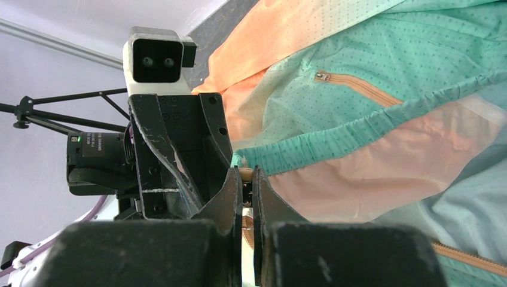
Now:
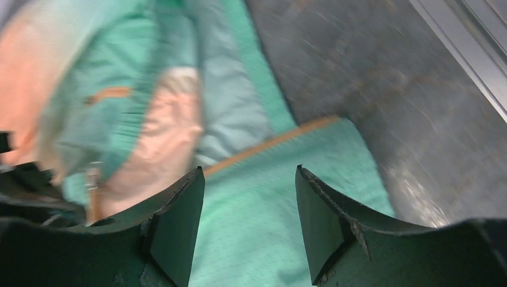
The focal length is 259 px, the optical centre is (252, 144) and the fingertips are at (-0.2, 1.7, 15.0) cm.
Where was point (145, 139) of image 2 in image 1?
[366, 155]
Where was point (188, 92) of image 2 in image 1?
[467, 137]
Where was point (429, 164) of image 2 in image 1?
out of view
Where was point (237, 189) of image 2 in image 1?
out of view
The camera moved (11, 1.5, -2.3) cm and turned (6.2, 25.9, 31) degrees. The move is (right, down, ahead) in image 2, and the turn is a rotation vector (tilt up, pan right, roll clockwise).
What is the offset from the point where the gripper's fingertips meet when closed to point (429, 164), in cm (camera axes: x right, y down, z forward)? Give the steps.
Match in image 1: out of view, so can't triangulate
Depth ≈ 17.9 cm
Right of the camera ≈ 12.4 cm
Down from the camera ≈ 1.4 cm
Offset = (right, down, depth) − fingertips = (12.4, 1.4, 17.9) − (-0.2, 1.7, 15.0) = (12.6, -0.3, 2.9) cm
Would closing now pinch that exact spot? no
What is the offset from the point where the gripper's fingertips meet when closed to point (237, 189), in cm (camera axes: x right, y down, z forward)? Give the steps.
Match in image 1: out of view, so can't triangulate
Depth ≈ 23.3 cm
Right of the camera = (x − centre x) × depth / focal length = (237 − 252) × 23.3 / 259 = -1.3 cm
Down from the camera = (y − centre y) × depth / focal length = (189 − 144) × 23.3 / 259 = 4.0 cm
Offset = (right, down, depth) − fingertips = (-1.3, 4.0, 23.3) − (-0.2, 1.7, 15.0) = (-1.1, 2.3, 8.3) cm
Would closing now pinch that exact spot? no
